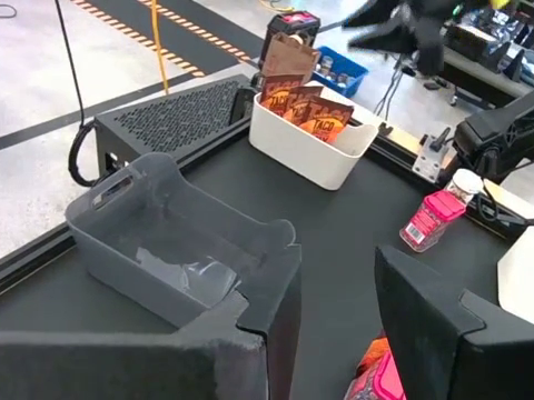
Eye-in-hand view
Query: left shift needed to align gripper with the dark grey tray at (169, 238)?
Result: Yes.
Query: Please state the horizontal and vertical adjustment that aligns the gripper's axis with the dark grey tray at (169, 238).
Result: Move 17.6 cm to the left and 13.4 cm down.
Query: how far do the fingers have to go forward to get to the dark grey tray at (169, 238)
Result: Something like 30.1 cm.
